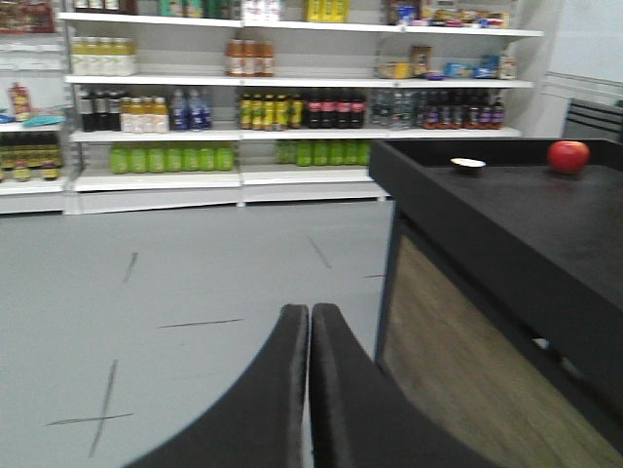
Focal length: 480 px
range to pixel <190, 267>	2111 millimetres
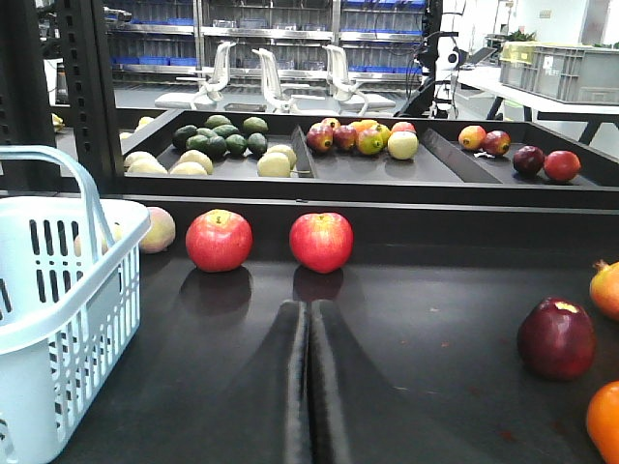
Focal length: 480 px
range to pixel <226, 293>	677 millimetres
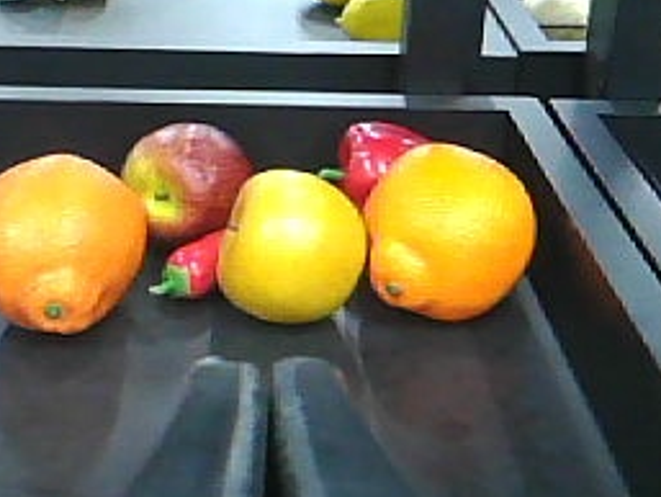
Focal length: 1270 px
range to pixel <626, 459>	592 millimetres
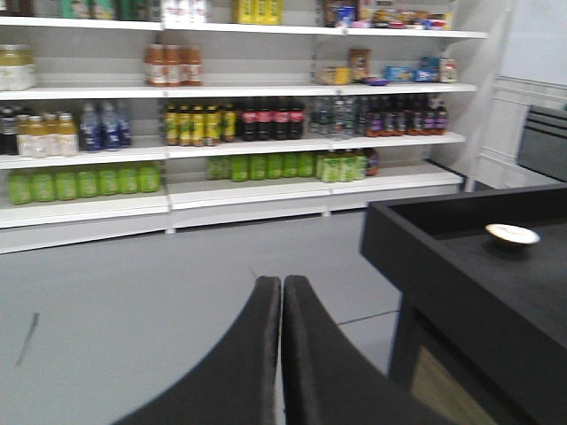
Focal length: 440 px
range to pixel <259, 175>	2553 millimetres
